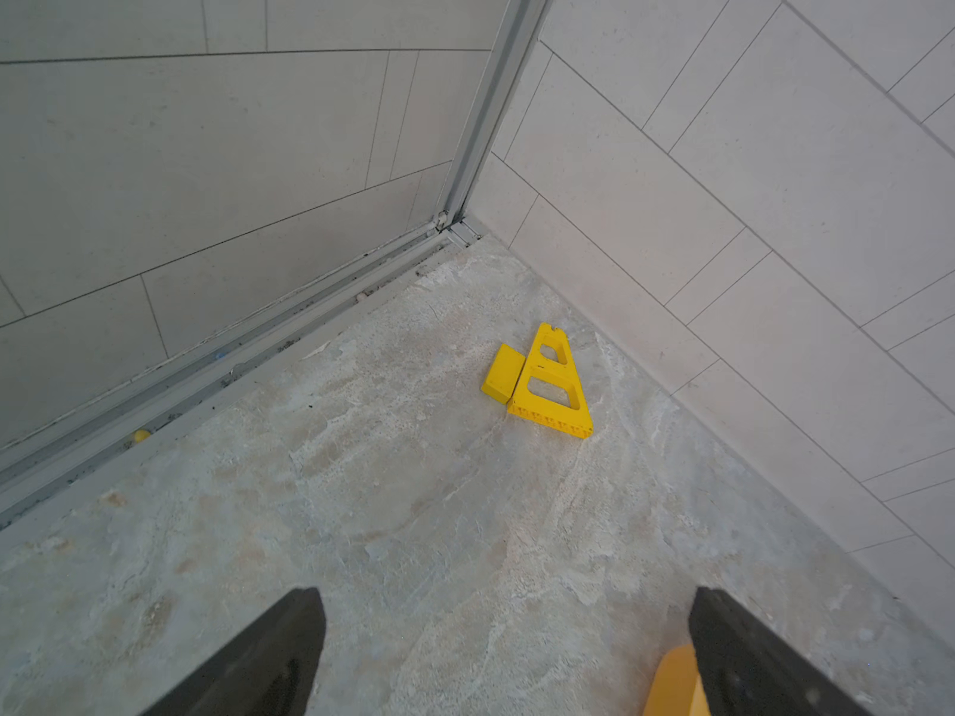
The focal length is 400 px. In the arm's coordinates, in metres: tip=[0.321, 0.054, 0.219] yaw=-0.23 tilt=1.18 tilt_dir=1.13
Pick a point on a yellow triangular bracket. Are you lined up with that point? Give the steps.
Yellow triangular bracket: pixel (570, 419)
Going straight down, the gripper lands at: (352, 664)
Offset right in the picture ≈ 0.167 m
Offset up in the picture ≈ 0.198 m
Picture right, in the arm's axes = (cos(yaw), sin(yaw)) = (cos(-0.23), sin(-0.23)) = (0.974, -0.228)
Picture up, in the arm's axes = (-sin(yaw), cos(yaw)) = (0.228, 0.974)
Move = offset right × picture right + offset up × picture up = 0.167 × (0.974, -0.228) + 0.198 × (0.228, 0.974) = (0.208, 0.155) m
New position = tip + move = (0.321, 0.054) + (0.208, 0.155) = (0.529, 0.209) m
Distance to move = √(0.208² + 0.155²) = 0.259 m
Lined up (within 0.02 m)? 0.259 ≥ 0.02, so no
